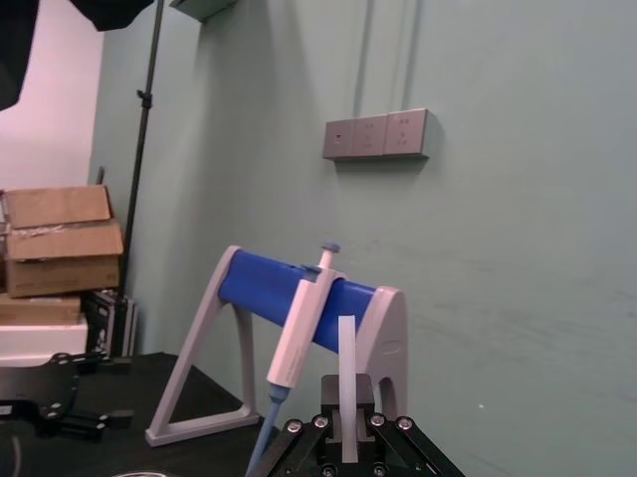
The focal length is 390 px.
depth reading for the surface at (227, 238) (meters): 1.24
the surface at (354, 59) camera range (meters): 0.92
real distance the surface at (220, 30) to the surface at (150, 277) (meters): 0.99
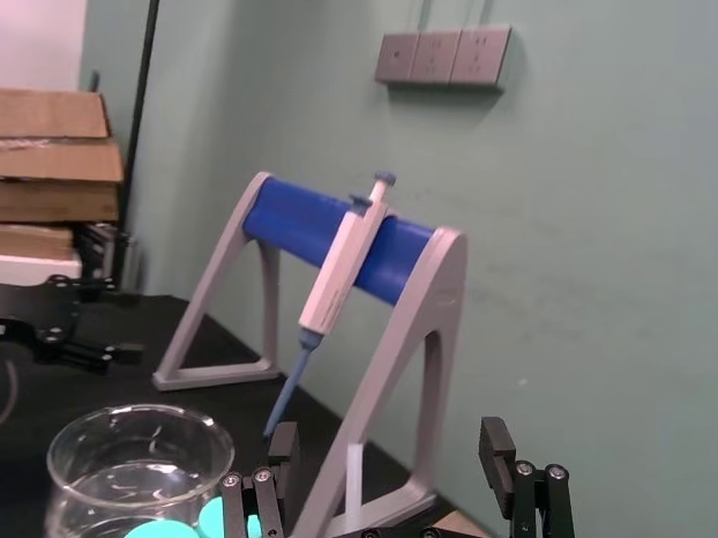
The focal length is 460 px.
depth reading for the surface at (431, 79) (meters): 0.79
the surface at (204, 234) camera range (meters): 1.36
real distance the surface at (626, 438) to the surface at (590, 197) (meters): 0.33
